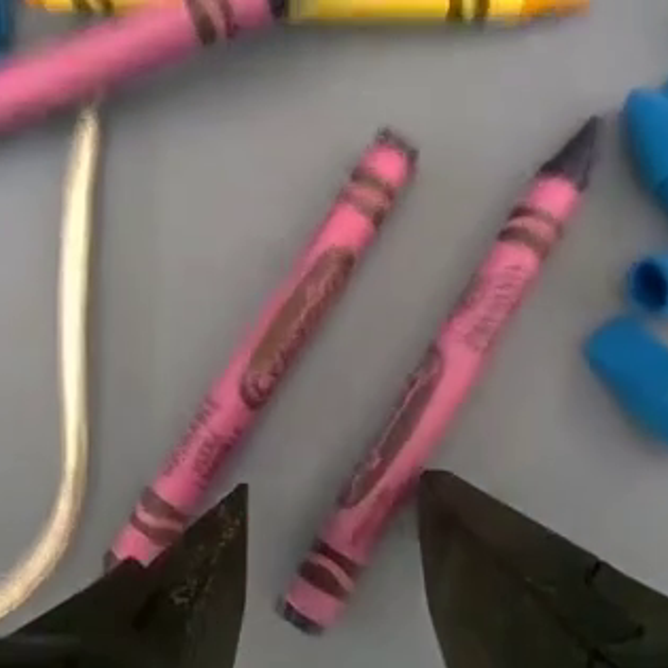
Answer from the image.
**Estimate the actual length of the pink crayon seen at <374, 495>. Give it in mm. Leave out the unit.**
92

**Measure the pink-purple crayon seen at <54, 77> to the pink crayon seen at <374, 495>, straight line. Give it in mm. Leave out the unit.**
84

